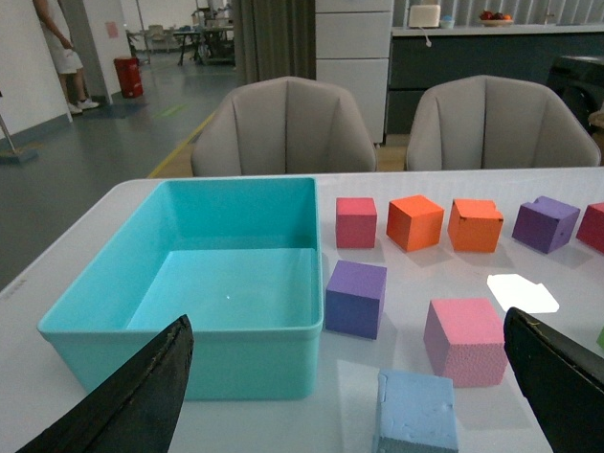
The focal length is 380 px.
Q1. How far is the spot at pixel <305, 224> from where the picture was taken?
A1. 61 cm

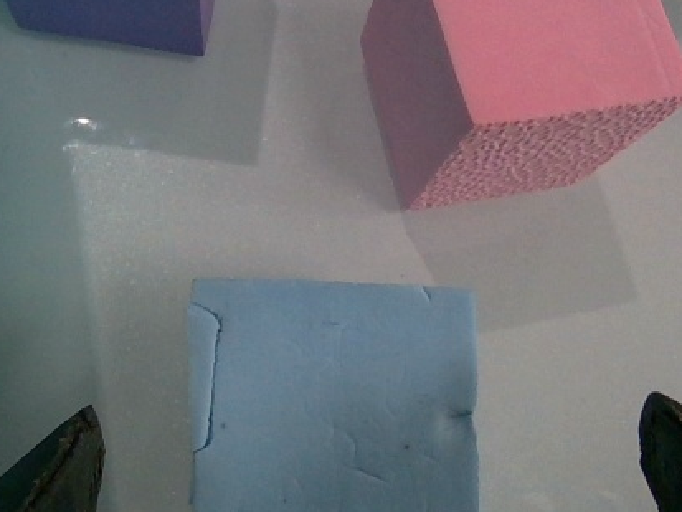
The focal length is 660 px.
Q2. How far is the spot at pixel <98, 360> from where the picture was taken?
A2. 19 cm

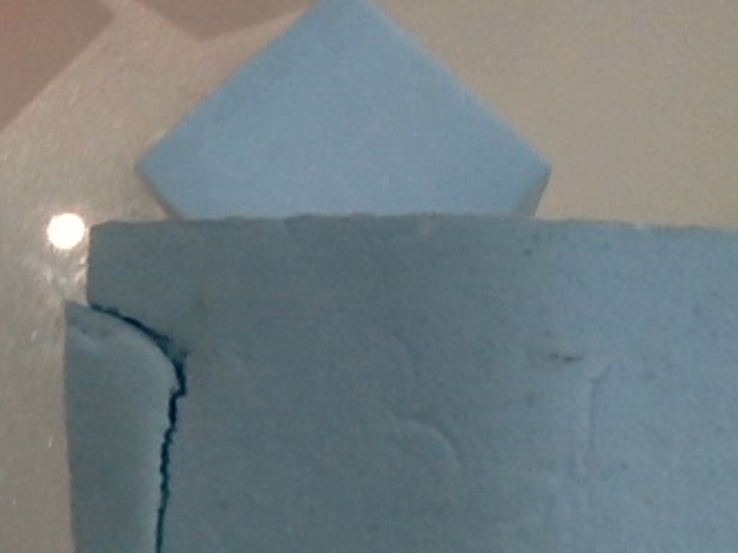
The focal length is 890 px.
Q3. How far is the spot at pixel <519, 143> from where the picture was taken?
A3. 17 cm

